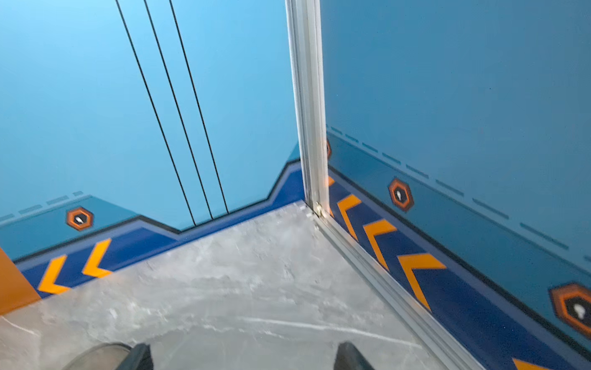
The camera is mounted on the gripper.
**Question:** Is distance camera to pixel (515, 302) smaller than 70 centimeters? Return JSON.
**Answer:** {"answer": true}

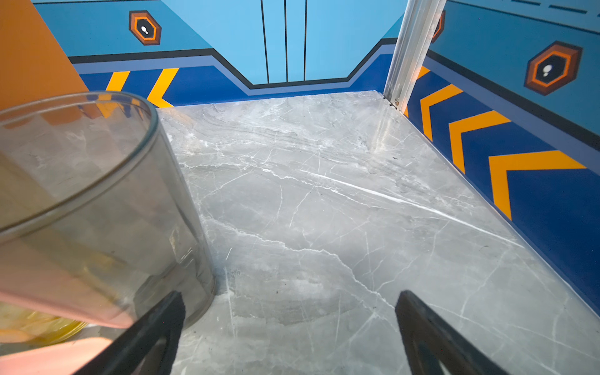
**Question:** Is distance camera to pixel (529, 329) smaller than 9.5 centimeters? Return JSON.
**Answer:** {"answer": false}

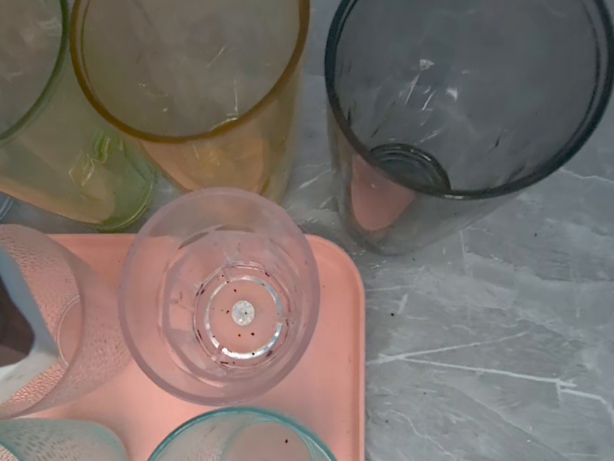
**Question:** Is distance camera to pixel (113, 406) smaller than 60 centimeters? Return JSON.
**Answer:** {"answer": true}

